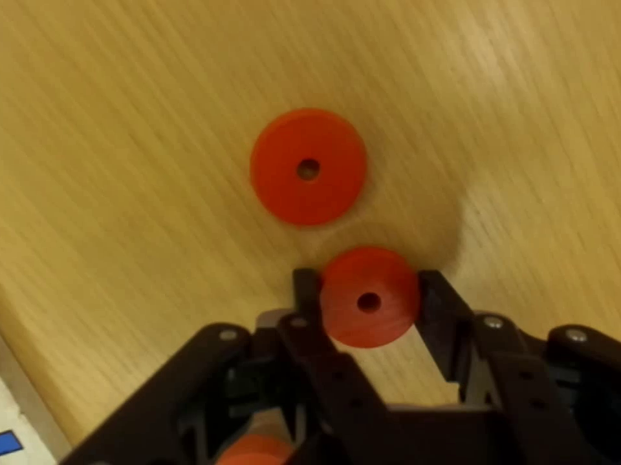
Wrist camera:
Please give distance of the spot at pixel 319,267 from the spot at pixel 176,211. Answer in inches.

2.0

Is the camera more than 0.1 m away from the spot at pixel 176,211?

yes

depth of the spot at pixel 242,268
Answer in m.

0.163

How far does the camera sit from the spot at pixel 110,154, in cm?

14.7

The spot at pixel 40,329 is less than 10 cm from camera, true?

no

